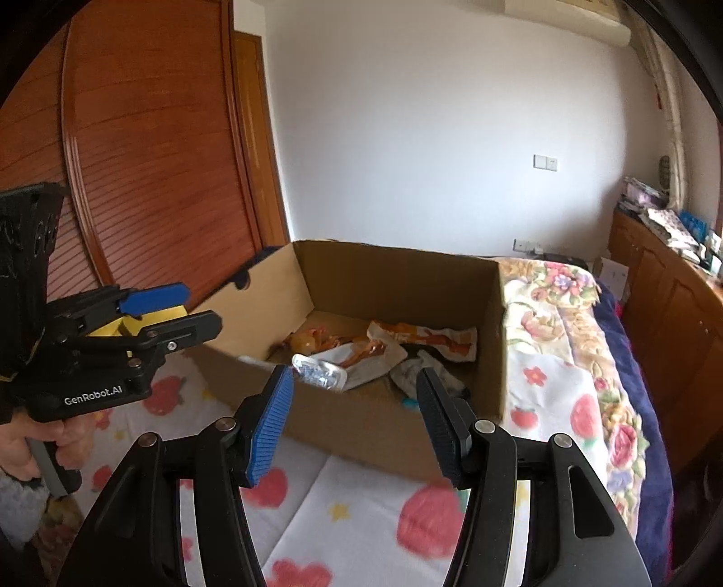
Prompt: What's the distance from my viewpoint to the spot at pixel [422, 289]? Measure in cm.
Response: approx. 37.2 cm

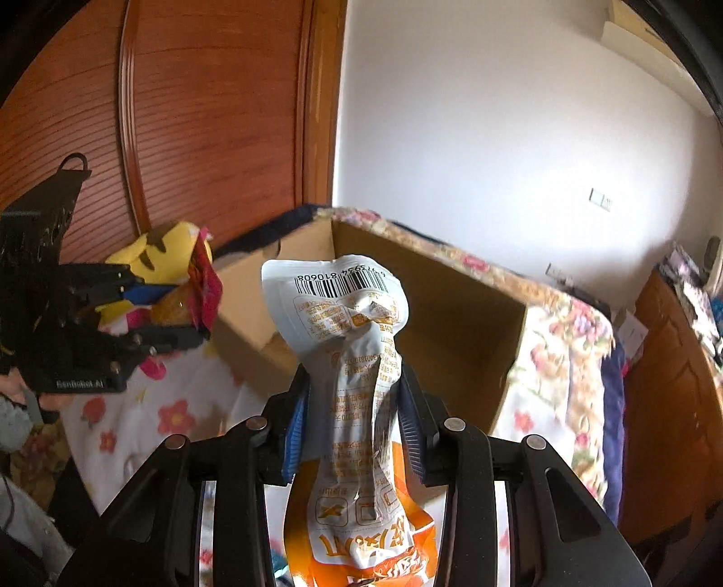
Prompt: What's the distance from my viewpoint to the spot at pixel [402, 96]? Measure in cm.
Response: approx. 150.6 cm

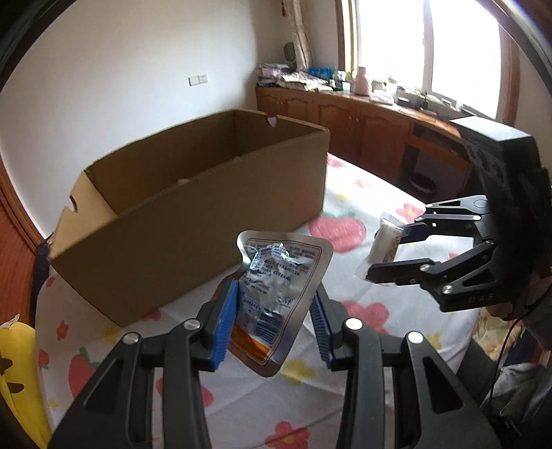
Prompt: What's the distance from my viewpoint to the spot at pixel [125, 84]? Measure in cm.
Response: approx. 107.1 cm

